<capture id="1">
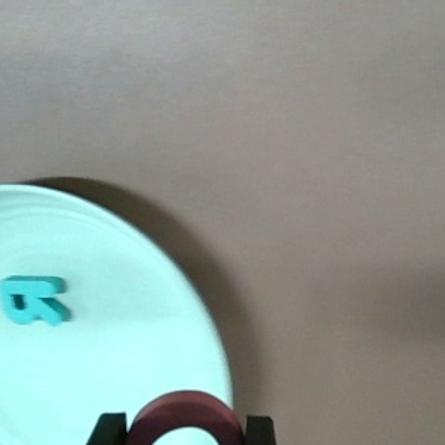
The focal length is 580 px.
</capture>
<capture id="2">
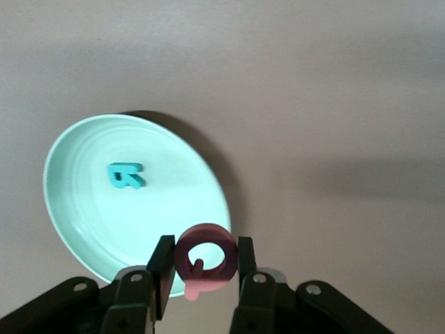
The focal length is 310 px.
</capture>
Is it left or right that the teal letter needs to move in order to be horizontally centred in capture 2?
Right
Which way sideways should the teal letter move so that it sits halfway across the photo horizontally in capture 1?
Right
